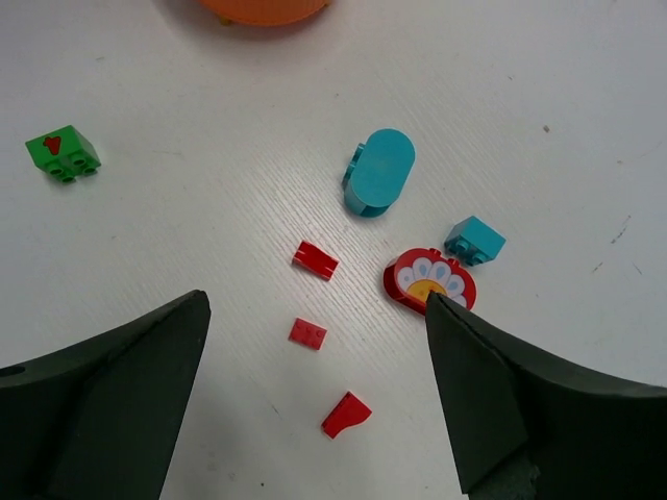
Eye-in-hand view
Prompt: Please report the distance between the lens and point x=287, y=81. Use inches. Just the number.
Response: 13.2

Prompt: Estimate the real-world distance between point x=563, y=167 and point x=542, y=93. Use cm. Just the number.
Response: 7.1

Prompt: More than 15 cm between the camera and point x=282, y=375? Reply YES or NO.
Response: YES

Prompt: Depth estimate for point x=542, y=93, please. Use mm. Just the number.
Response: 363

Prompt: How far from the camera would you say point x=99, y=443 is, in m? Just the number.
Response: 0.082

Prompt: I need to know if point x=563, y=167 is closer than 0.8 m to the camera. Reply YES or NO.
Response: YES

